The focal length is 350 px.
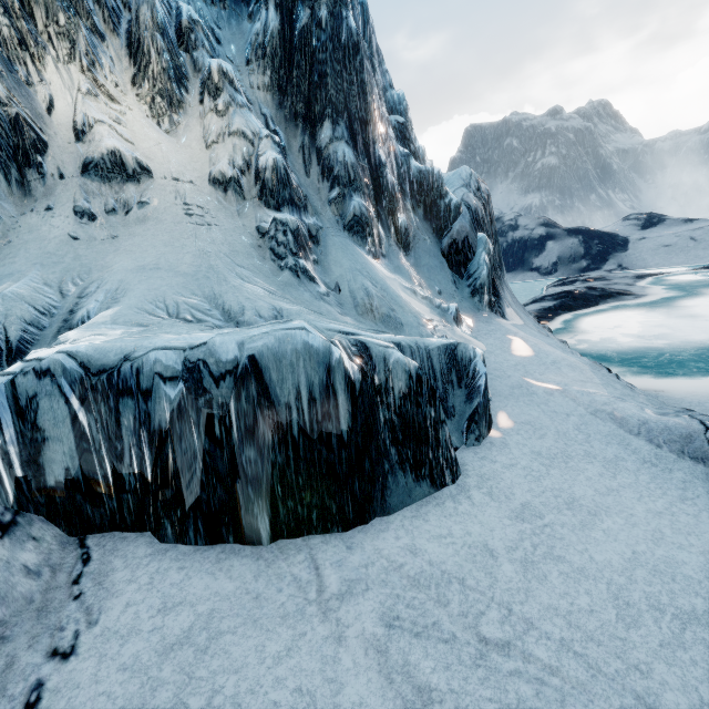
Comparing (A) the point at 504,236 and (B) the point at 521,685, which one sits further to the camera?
(A) the point at 504,236

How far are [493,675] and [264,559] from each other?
1.44 metres

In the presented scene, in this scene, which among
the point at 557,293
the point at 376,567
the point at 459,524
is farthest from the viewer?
the point at 557,293

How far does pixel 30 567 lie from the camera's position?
6.37ft

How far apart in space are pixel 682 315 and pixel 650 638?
1600cm

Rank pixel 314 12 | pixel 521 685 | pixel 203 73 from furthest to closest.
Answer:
pixel 314 12 > pixel 203 73 > pixel 521 685

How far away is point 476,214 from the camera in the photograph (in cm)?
964

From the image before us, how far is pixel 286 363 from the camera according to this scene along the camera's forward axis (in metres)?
2.24

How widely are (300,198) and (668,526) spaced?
634 cm

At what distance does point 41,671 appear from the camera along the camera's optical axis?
65.6 inches

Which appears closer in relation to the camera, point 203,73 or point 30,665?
point 30,665

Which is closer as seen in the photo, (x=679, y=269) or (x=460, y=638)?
(x=460, y=638)

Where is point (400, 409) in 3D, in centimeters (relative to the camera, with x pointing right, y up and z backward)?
(37, -44, -285)

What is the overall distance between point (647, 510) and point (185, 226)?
621cm

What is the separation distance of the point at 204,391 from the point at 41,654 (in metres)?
1.43

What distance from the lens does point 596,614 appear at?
2332 millimetres

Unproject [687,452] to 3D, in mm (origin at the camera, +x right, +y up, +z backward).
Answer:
(3778, -1113, -4023)

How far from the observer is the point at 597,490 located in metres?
3.46

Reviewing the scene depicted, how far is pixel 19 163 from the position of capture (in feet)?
14.6

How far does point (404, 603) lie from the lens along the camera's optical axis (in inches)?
86.7

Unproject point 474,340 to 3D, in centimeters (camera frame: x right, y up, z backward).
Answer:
(228, 26, -671)

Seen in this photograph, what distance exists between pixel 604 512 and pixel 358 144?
7.54 meters

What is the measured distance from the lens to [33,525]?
2057 mm
